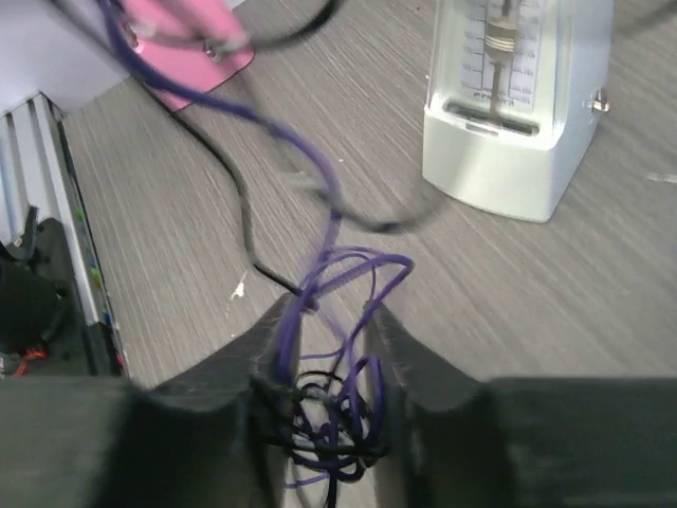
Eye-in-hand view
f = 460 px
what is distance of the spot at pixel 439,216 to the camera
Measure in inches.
12.4 in
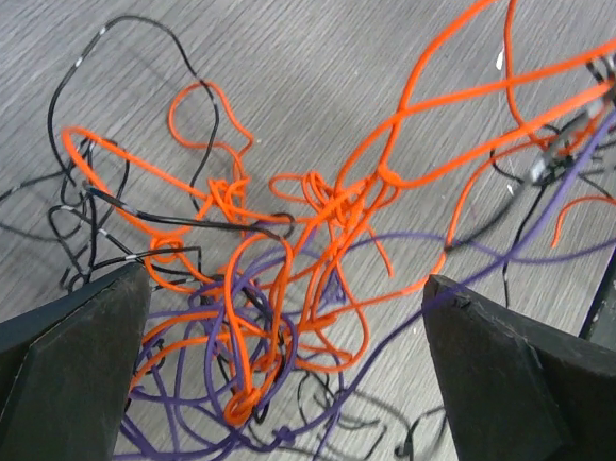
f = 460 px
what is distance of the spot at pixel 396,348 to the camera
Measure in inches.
9.4 in
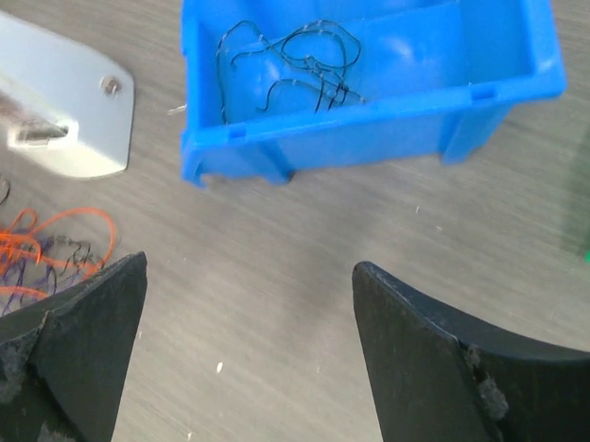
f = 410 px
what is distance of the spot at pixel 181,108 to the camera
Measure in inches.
15.1 in
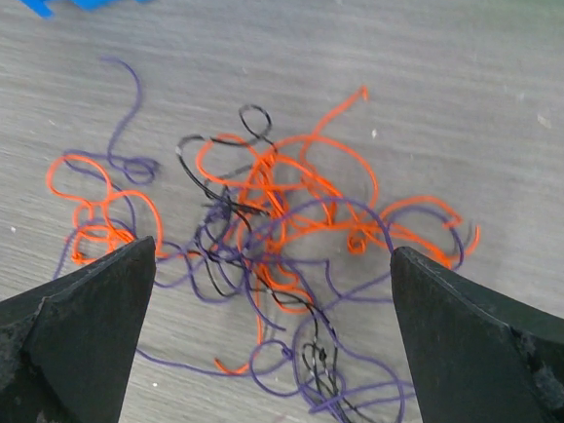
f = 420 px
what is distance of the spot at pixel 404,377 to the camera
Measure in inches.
9.4 in
